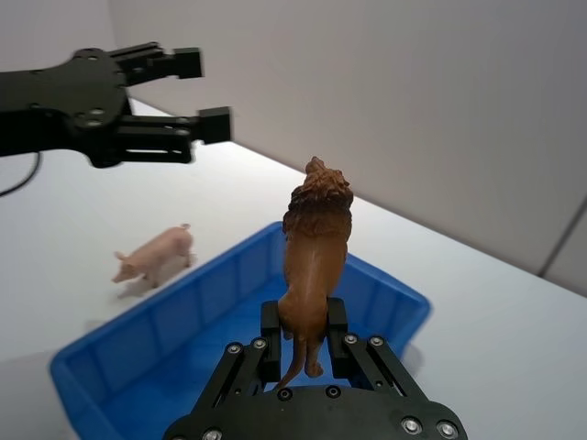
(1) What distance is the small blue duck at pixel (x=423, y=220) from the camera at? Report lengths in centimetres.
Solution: Small blue duck not visible
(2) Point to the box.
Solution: (x=148, y=320)
